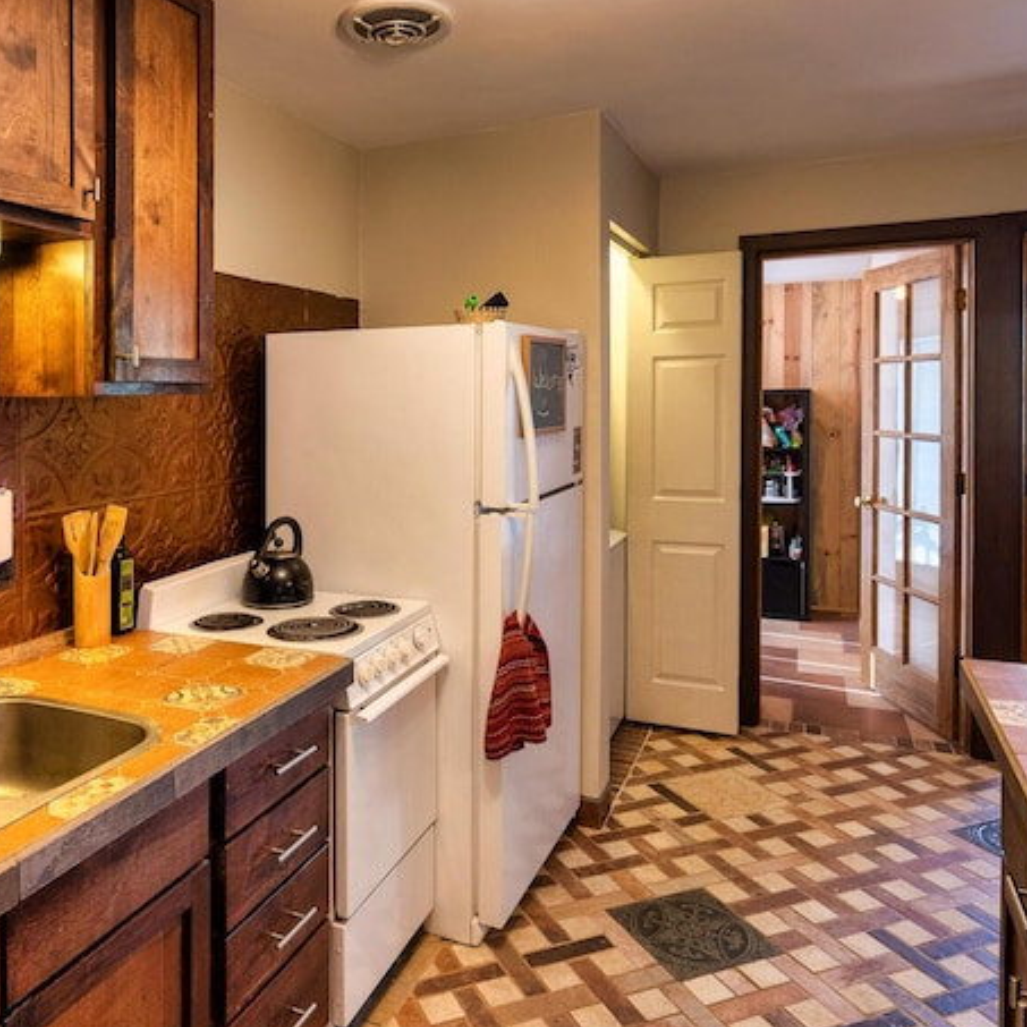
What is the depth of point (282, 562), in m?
2.643
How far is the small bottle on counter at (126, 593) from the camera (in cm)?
231.4
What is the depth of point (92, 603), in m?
2.229
